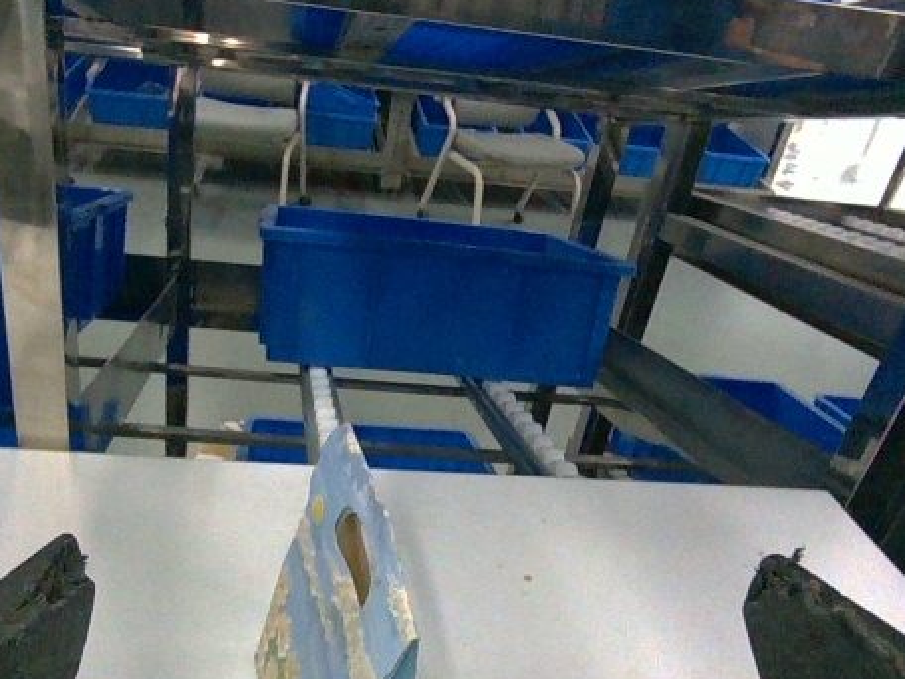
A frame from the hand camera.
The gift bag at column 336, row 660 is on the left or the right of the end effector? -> left
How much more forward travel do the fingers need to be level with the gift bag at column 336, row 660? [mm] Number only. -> 138
